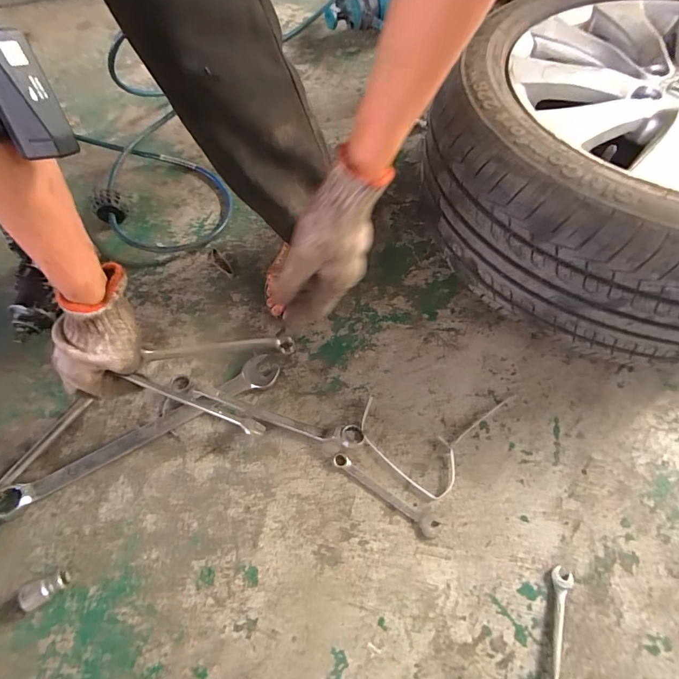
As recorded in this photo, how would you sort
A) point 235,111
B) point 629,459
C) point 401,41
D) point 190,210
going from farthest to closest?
point 190,210 → point 629,459 → point 235,111 → point 401,41

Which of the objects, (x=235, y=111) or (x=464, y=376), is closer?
(x=235, y=111)

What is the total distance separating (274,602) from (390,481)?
0.608ft

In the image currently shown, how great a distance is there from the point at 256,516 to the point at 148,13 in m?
0.503

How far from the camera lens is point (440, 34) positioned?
26.6cm

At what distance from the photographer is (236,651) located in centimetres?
40.2

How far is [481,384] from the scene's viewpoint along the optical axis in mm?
548

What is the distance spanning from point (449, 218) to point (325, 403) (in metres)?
0.315

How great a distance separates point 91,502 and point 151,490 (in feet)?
0.245

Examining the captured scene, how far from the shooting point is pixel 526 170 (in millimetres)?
424

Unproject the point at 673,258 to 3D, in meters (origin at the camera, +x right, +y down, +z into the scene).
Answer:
(0.324, -0.078, 0.373)

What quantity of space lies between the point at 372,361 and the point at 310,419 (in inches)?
4.94

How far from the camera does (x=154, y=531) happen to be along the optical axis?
0.463 meters

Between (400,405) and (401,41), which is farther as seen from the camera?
(400,405)

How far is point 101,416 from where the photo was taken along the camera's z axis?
543 mm

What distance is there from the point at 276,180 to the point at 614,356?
488 millimetres

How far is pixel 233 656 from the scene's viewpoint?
1.313ft

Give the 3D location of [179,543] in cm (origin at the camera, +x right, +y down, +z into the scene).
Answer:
(-19.0, 24.1, 45.5)

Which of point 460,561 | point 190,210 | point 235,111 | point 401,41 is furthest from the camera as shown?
point 190,210

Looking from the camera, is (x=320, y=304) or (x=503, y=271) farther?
(x=503, y=271)

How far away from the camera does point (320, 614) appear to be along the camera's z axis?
41.6cm

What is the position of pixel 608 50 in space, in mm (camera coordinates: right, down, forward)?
(392, -420, 559)

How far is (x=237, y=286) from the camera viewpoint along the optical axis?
650 mm
